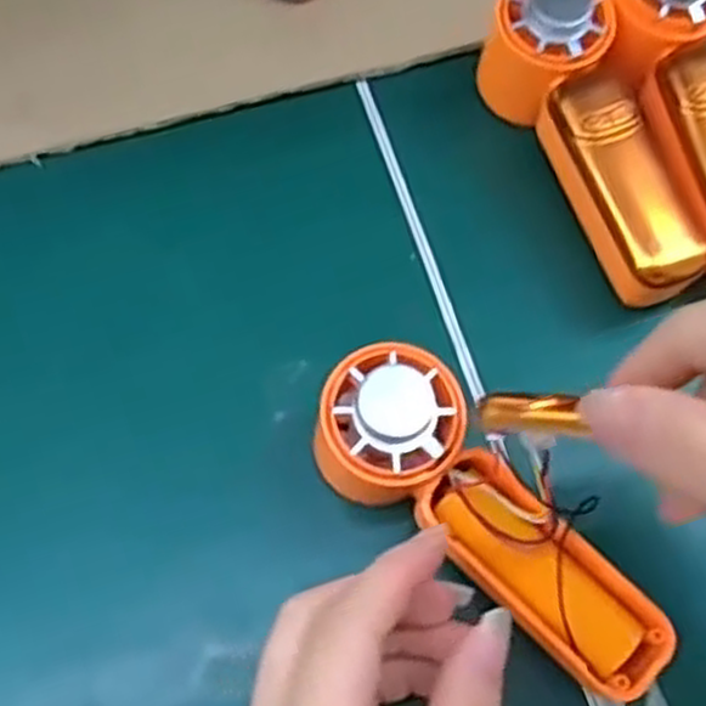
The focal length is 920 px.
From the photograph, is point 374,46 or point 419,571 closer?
point 419,571

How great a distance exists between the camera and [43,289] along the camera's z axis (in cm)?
33.9

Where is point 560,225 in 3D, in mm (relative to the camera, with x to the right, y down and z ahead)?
(80, -49, 354)

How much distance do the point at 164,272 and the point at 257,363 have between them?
0.051 meters

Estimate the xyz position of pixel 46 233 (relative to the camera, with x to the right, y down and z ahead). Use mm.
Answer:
(-116, -45, 346)

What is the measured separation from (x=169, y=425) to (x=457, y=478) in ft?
0.353

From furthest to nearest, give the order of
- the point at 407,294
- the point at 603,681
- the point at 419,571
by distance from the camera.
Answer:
1. the point at 407,294
2. the point at 603,681
3. the point at 419,571

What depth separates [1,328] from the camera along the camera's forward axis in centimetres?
33.4

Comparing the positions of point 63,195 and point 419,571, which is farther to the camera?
point 63,195

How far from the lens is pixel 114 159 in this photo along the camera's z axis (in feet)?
1.173

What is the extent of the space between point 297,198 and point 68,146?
92 mm

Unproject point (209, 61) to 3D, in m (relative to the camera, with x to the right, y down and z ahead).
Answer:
(-0.058, -0.119, 0.372)

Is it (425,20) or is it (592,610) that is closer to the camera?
(592,610)

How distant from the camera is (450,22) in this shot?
1.270 ft

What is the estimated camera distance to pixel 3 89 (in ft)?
1.193

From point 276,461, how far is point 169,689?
81mm

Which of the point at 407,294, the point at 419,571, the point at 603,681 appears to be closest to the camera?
the point at 419,571

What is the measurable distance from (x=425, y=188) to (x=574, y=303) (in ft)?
0.239

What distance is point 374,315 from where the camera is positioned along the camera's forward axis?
0.342 meters

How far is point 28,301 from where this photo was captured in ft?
1.108

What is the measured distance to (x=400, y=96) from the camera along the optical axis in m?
0.373

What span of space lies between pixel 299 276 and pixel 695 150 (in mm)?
152

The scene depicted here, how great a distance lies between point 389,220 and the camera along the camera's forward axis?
353mm
